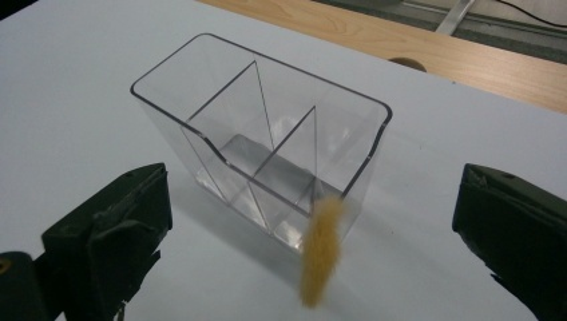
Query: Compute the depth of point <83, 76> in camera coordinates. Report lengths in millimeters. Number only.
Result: 338
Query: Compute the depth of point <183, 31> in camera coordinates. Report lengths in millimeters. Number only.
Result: 370
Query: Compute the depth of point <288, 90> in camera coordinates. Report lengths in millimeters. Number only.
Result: 171
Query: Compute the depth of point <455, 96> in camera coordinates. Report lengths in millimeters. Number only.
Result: 263
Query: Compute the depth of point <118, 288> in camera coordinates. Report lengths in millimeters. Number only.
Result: 65
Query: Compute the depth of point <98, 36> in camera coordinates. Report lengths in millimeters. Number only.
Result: 383
